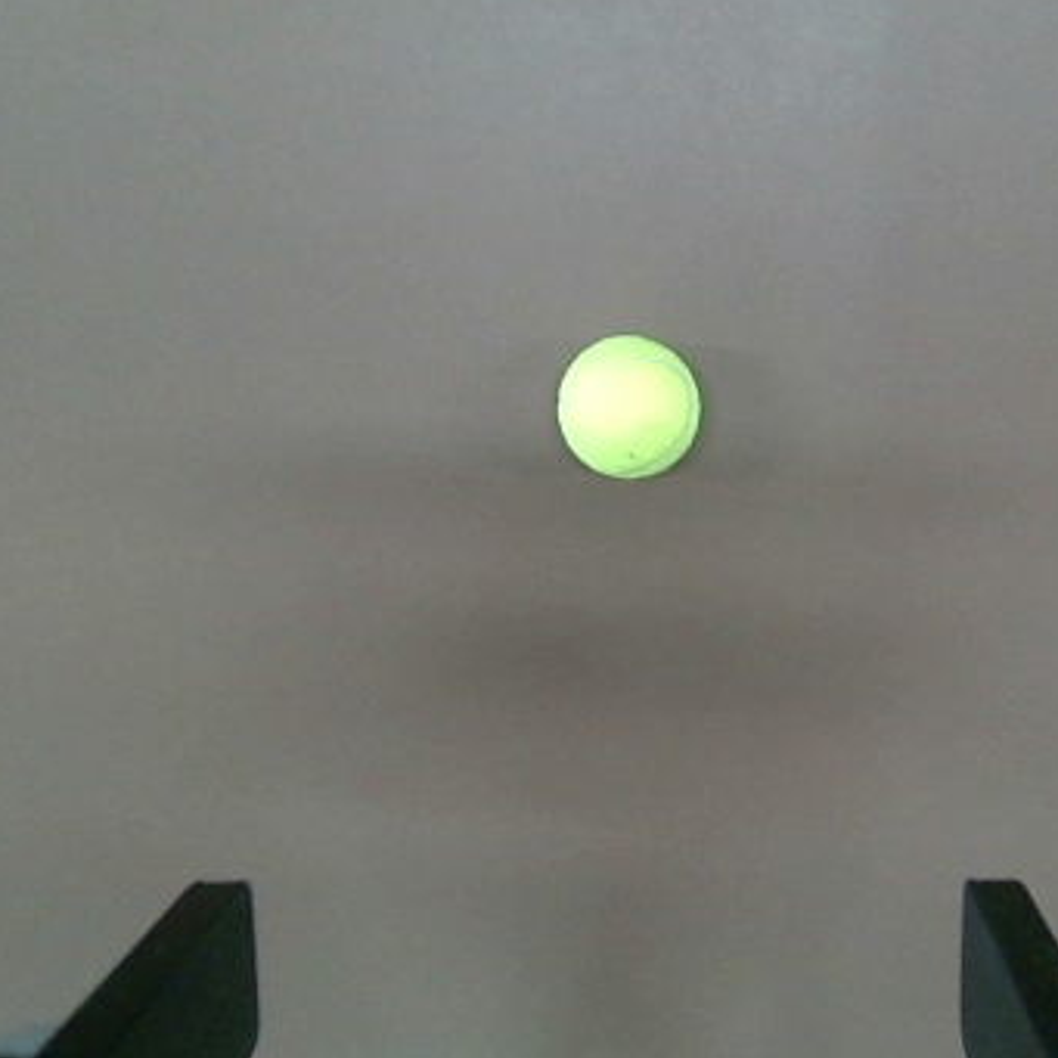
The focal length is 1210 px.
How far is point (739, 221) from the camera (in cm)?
57.4
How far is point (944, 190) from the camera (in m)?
0.572
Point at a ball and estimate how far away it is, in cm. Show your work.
Location: (628, 404)
Edges: (556, 407), (702, 407)
Span in the image = 702 − 556 = 146 px
True span ≈ 6.7 cm
Depth = focal length × true span ÷ span in the image = 1210 × 6.7 ÷ 146 = 55.5 cm
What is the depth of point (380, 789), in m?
0.635
